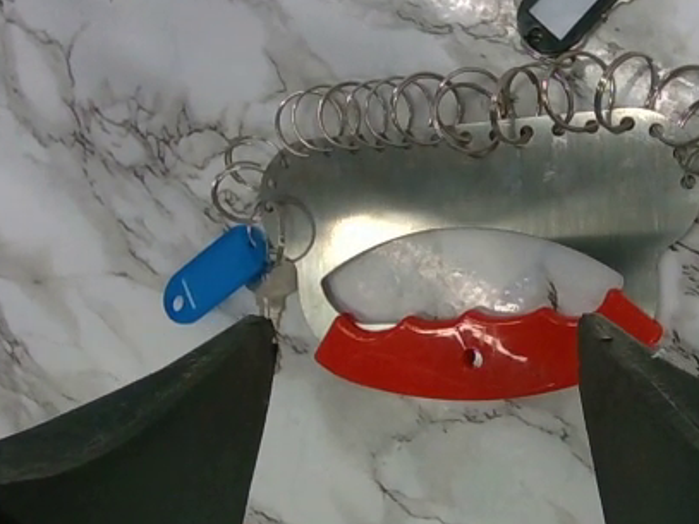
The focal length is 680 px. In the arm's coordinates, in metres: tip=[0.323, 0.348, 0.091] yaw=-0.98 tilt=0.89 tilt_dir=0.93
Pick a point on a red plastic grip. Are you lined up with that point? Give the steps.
Red plastic grip: pixel (476, 356)
Spot straight below the gripper: (517, 291)
Gap right in the image ~ -0.013 m
Gap up in the image ~ -0.020 m
Image right, in the arm's axes = (cos(yaw), sin(yaw)) = (cos(-0.98), sin(-0.98)) = (0.557, -0.830)
Image up, in the arm's axes = (-sin(yaw), cos(yaw)) = (0.830, 0.557)
Move = gap right * image right + gap up * image up = -0.013 * (0.557, -0.830) + (-0.020) * (0.830, 0.557) = (-0.024, 0.000) m
New position = tip + move = (0.323, 0.348) + (-0.024, 0.000) = (0.299, 0.348) m
Distance to move = sqrt((-0.024)**2 + 0.000**2) = 0.024 m
Lined up (within 0.02 m)? 0.024 >= 0.02, so no
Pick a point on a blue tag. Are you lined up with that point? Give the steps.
Blue tag: pixel (232, 263)
Spot straight below the gripper: (517, 291)
Gap right in the image ~ -0.107 m
Gap up in the image ~ 0.008 m
Image right, in the arm's axes = (cos(yaw), sin(yaw)) = (cos(-0.98), sin(-0.98)) = (0.557, -0.830)
Image up, in the arm's axes = (-sin(yaw), cos(yaw)) = (0.830, 0.557)
Move = gap right * image right + gap up * image up = -0.107 * (0.557, -0.830) + 0.008 * (0.830, 0.557) = (-0.053, 0.093) m
New position = tip + move = (0.323, 0.348) + (-0.053, 0.093) = (0.270, 0.441) m
Distance to move = sqrt((-0.053)**2 + 0.093**2) = 0.107 m
Lined up (within 0.02 m)? 0.107 >= 0.02, so no
